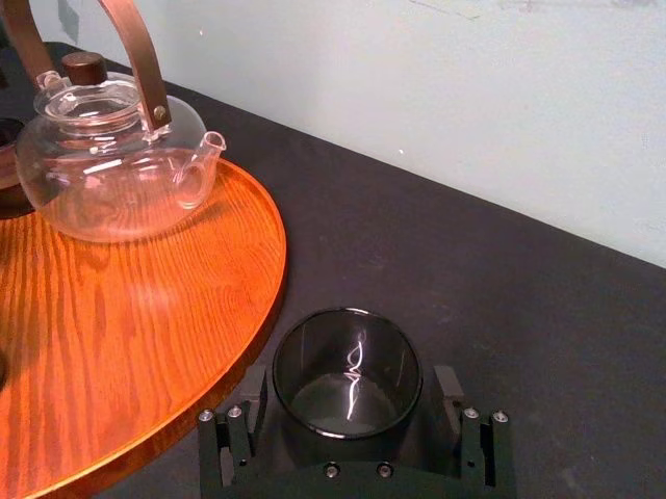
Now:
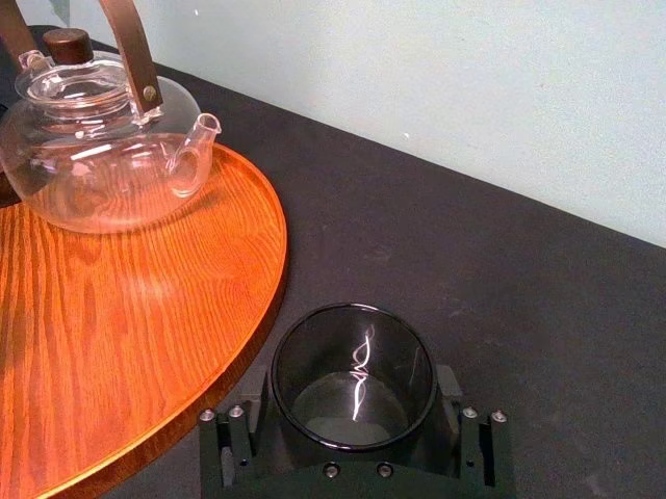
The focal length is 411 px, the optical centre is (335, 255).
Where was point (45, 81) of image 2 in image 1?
[61, 100]
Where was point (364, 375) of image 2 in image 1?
[357, 376]
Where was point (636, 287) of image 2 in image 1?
[615, 296]
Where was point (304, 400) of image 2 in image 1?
[301, 399]
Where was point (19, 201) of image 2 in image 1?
[32, 211]
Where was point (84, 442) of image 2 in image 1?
[96, 436]
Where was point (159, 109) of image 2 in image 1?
[168, 127]
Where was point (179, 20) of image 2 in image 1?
[184, 39]
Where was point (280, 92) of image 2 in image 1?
[280, 108]
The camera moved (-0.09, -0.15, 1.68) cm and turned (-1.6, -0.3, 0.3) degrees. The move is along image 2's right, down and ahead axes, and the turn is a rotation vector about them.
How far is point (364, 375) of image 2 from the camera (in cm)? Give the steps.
Same point in image 1: (357, 376)
Lens distortion: small
Without the rotation = (357, 376) rotated by (1.6, 0.3, -0.3) degrees = (360, 364)
Shift in y = 364 - 375 = -11 px
Pixels from centre = 364 - 255 = 109 px
Depth = (focal length * move down - pixels from centre * move ahead) / shift = (411 * (-0.15) - 109 * 1.68) / (-11) = (-61.65 - 183.12) / (-11) = -244.77 / (-11) = 22.3 cm
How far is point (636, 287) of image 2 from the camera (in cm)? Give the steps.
Same point in image 1: (615, 296)
Lens distortion: small
Without the rotation = (615, 296) rotated by (1.6, 0.3, -0.3) degrees = (618, 283)
Shift in x = 618 - 636 = -18 px
Pixels from centre = 618 - 335 = 283 px
Depth = (focal length * move right - pixels from centre * move ahead) / shift = (411 * (-0.09) - 283 * 1.68) / (-18) = (-36.99 - 475.44) / (-18) = -512.43 / (-18) = 28.5 cm
